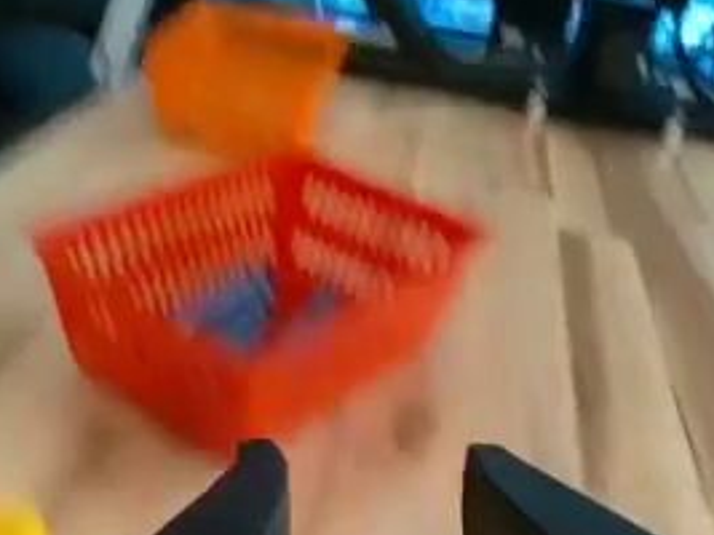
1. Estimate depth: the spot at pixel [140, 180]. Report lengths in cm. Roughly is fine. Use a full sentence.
In camera coordinates, the spot at pixel [140, 180] has a depth of 50 centimetres.
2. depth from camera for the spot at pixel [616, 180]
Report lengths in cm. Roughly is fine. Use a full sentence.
From the viewpoint of this photo, the spot at pixel [616, 180] is 61 centimetres away.
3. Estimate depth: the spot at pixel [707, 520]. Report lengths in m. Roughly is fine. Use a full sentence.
The spot at pixel [707, 520] is at a depth of 0.31 metres.
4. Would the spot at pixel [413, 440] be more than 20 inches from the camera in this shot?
No
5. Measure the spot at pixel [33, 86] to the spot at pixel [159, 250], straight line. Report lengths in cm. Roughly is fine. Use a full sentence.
The distance separating the spot at pixel [33, 86] and the spot at pixel [159, 250] is roughly 110 centimetres.
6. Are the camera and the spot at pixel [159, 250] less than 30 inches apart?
Yes
